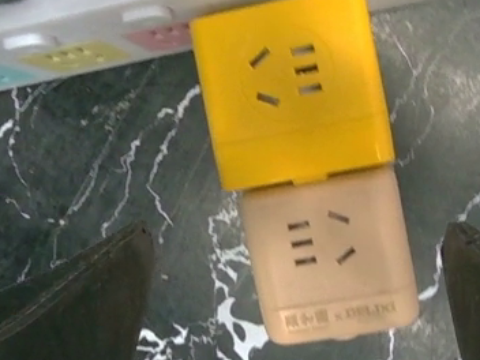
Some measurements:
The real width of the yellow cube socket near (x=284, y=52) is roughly 0.058 m.
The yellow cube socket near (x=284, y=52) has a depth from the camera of 0.191 m.
